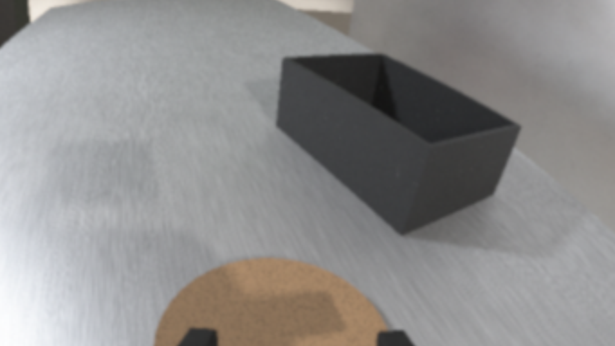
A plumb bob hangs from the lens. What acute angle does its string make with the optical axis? Approximately 58 deg
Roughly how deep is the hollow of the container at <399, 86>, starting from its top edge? Approximately 4.9 cm
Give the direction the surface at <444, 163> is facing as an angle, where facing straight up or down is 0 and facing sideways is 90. Approximately 90 deg
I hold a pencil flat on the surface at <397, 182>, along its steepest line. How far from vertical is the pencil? Approximately 0 deg
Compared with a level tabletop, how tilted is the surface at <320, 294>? Approximately 0 deg
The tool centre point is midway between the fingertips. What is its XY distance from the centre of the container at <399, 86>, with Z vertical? Approximately 17.4 cm
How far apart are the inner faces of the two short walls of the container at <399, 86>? Approximately 12.4 cm
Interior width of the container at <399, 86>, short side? Approximately 8.5 cm
